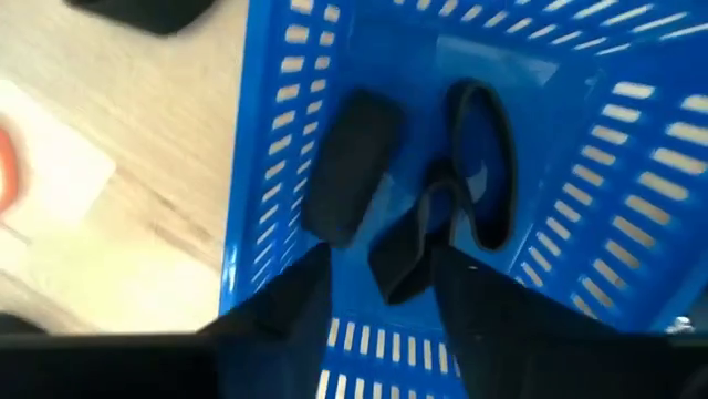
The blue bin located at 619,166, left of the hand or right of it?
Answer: Right
